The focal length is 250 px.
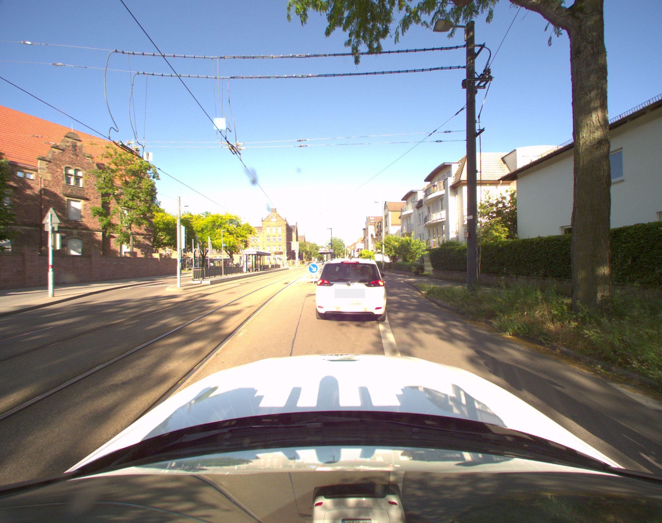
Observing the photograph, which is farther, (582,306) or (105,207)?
(105,207)

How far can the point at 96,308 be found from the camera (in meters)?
8.88

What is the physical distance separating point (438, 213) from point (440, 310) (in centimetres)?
2097

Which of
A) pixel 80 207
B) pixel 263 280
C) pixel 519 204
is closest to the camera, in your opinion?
pixel 519 204

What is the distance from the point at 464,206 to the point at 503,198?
175 inches

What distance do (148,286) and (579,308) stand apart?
22.1 meters

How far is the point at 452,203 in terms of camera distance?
24651mm

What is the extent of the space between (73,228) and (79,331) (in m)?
36.0

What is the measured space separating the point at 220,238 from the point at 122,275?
29052mm

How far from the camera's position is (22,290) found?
1413 cm

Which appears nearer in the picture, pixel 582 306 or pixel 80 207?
pixel 582 306

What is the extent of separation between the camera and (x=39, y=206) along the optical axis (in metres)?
28.6

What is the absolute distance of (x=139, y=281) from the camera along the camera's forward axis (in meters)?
22.2

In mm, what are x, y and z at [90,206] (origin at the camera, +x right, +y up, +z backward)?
(-31602, 6732, -31916)

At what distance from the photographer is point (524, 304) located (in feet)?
18.6

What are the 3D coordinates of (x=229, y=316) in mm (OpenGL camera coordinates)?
(-3081, -1606, -7187)

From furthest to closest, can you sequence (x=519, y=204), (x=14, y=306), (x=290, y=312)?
(x=519, y=204), (x=14, y=306), (x=290, y=312)

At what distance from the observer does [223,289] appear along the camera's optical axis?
14824 millimetres

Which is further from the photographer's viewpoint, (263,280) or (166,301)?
(263,280)

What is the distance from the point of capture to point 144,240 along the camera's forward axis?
37673 mm

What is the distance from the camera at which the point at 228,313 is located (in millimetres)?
7563

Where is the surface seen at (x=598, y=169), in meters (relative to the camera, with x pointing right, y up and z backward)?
(4.71, 1.60, -4.44)

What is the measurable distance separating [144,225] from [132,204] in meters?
8.92
